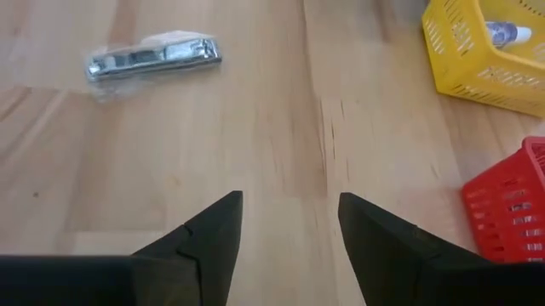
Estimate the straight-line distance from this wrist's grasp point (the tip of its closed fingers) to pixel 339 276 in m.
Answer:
0.07

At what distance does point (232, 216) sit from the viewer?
8.5cm

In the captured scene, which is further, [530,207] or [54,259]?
[530,207]

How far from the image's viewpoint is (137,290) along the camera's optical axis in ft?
0.12

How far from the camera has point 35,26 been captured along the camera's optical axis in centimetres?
16.6

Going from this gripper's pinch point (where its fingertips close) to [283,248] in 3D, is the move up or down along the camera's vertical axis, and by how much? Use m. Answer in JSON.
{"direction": "down", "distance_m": 0.033}

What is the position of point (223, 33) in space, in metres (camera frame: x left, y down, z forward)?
(0.033, -0.088, 0.199)

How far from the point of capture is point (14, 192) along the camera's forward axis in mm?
131

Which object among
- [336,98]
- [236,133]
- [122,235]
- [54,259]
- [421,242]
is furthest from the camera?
[336,98]

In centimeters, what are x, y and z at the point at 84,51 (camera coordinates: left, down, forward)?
(11.3, -6.4, 16.7)

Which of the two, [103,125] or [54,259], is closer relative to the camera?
[54,259]

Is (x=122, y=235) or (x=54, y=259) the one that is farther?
(x=122, y=235)

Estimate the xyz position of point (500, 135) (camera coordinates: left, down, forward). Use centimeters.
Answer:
(-19.4, -1.7, 23.0)

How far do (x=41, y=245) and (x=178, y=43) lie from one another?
5.15 inches

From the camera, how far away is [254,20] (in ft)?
0.69

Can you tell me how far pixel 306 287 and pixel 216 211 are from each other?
0.09m

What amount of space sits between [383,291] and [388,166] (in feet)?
0.43

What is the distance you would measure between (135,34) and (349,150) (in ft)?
0.53

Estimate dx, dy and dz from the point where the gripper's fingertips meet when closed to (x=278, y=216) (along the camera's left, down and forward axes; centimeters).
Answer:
(0.6, 1.6, 4.9)

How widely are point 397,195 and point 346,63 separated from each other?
0.11 metres

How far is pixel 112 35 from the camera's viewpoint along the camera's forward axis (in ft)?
0.58

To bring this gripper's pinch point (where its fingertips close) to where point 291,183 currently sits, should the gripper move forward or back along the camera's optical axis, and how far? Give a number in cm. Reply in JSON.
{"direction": "forward", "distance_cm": 5.9}

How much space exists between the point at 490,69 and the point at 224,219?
8.43 inches

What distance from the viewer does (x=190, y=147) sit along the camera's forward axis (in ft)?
0.53

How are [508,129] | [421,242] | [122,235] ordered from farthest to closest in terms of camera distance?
[508,129] → [122,235] → [421,242]

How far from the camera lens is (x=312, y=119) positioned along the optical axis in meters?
0.19

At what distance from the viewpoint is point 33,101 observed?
0.15m
